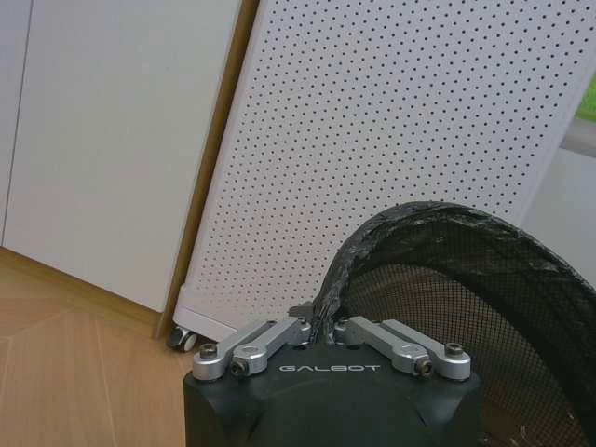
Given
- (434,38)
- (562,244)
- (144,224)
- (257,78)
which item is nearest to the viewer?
(434,38)

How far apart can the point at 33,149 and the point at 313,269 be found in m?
0.613

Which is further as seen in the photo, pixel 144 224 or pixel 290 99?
pixel 144 224

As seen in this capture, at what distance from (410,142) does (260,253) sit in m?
0.340

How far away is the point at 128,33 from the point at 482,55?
0.610 m

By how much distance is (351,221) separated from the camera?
661 millimetres

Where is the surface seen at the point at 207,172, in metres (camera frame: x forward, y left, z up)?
(0.705, 0.177, 0.108)

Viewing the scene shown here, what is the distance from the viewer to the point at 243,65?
0.660 metres

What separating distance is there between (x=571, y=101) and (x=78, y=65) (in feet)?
2.809

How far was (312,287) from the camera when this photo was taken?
69.9cm

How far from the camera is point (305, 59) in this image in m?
0.628

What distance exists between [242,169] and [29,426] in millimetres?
510

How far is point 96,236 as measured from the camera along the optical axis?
0.750 meters

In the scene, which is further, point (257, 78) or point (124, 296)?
point (124, 296)

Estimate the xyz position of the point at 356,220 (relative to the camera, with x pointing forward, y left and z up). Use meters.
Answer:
(0.662, -0.102, 0.016)

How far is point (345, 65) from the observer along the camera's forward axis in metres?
0.617

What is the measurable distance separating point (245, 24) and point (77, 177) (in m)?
0.443

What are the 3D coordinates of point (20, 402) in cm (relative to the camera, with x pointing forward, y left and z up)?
(55.0, 42.0, -26.3)

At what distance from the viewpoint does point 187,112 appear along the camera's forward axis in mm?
667

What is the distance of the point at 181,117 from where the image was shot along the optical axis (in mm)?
671

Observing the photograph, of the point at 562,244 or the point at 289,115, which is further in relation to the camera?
the point at 562,244

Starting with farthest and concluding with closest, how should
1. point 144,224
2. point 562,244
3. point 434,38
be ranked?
point 562,244 > point 144,224 > point 434,38

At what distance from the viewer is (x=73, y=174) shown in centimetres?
73.2
